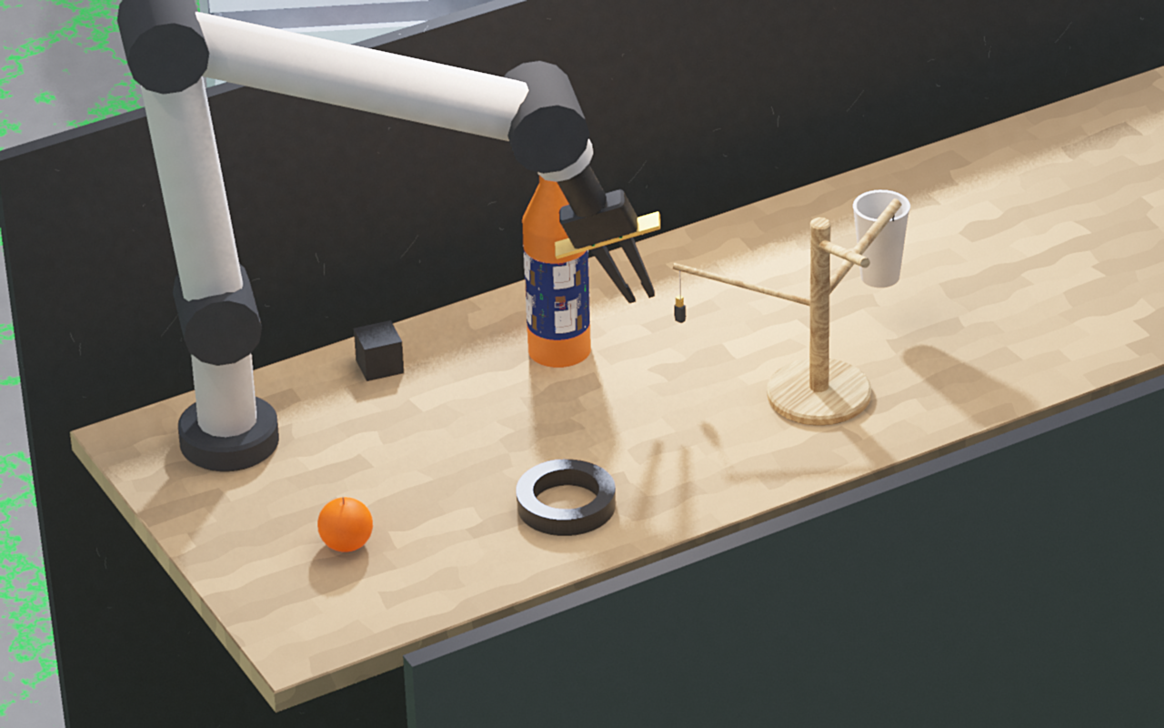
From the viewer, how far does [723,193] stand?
531.7cm

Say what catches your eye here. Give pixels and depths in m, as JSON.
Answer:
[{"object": "cup", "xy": [886, 241], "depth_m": 4.861}, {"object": "plug", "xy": [679, 309], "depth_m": 4.824}]

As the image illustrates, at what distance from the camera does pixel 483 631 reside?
158.64 inches

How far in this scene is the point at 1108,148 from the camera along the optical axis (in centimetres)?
528.1

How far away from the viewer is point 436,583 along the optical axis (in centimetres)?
459.2

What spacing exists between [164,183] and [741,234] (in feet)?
2.86

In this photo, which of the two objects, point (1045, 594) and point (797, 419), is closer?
point (1045, 594)

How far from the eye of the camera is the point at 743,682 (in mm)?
4235

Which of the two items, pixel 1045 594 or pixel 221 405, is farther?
pixel 221 405

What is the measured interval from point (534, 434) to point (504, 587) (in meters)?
0.28

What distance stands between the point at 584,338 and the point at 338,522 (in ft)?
1.52

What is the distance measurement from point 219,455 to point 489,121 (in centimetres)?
52.3

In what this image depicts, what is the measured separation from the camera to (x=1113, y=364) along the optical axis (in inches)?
192.80

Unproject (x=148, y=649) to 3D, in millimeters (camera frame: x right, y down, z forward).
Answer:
(-548, 361, 5224)

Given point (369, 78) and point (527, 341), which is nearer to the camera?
point (369, 78)

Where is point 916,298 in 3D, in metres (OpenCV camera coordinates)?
(0.406, -0.079, 5.018)

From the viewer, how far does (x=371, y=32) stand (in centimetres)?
624.7

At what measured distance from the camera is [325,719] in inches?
214.19
